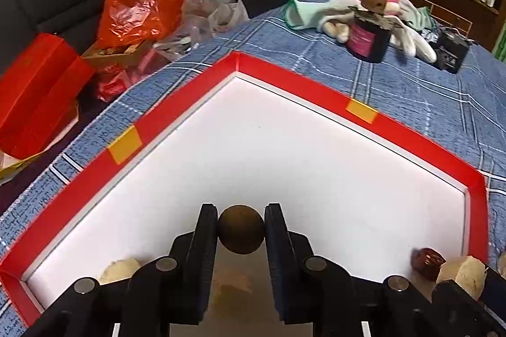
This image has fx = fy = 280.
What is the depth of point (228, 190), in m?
0.178
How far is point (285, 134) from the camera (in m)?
0.214
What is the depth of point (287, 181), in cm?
18.6
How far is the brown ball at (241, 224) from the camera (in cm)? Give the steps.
Real span ≈ 2.2 cm
Opposite edges: (241, 204), (241, 254)
Apparent span = 254 - 204 = 50 px
Distance from the camera = focal length × real span / apparent span = 280 × 2.2 / 50 = 12.3 cm
